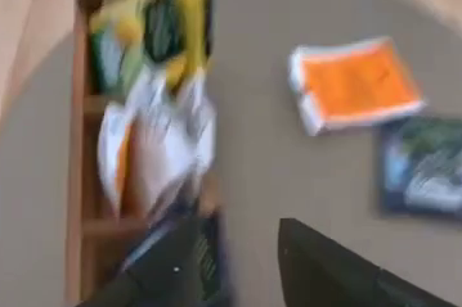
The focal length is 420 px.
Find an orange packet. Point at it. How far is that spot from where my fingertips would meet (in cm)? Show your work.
Where the fingertips would meet: at (243, 235), depth ~ 10.9 cm
Orange packet: at (351, 82), depth ~ 28.9 cm
Ahead = object depth - fingertip depth = 28.9 - 10.9 = 18.0 cm
Right of the fingertips ~ 9.3 cm
Down from the fingertips ~ -7.5 cm
Distance = sqrt(ahead**2 + right**2 + down**2) = sqrt(18.0**2 + 9.3**2 + (-7.5)**2) = 21.6 cm
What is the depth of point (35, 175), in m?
0.28
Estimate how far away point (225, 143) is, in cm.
28.2
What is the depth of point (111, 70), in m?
0.25
